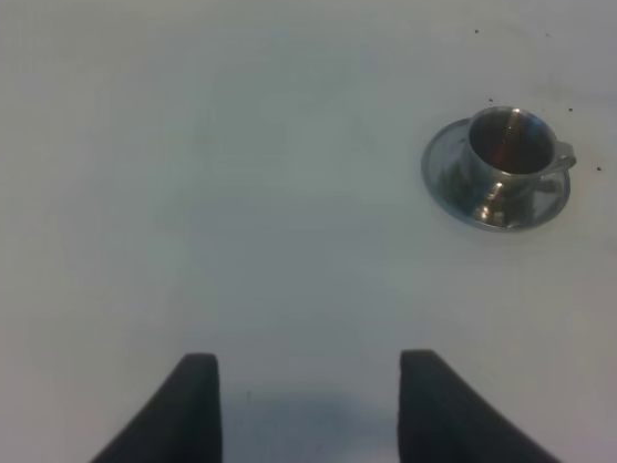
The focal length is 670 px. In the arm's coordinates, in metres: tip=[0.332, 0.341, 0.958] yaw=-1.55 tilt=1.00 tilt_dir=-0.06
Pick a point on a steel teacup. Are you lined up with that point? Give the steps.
Steel teacup: at (507, 145)
Spot straight below the gripper: below the image
Offset right in the image ~ 0.150 m
Offset up in the image ~ 0.210 m
Image right, in the arm's axes = (cos(yaw), sin(yaw)) = (cos(-1.55), sin(-1.55)) = (0.021, -1.000)
Image up, in the arm's axes = (-sin(yaw), cos(yaw)) = (1.000, 0.021)
Move = offset right * image right + offset up * image up = 0.150 * (0.021, -1.000) + 0.210 * (1.000, 0.021) = (0.213, -0.146) m
Goal = tip + move = (0.332, 0.341) + (0.213, -0.146) = (0.545, 0.195) m
Distance to move = sqrt(0.213**2 + (-0.146)**2) = 0.258 m
Lined up (within 0.02 m)? 0.258 >= 0.02, so no
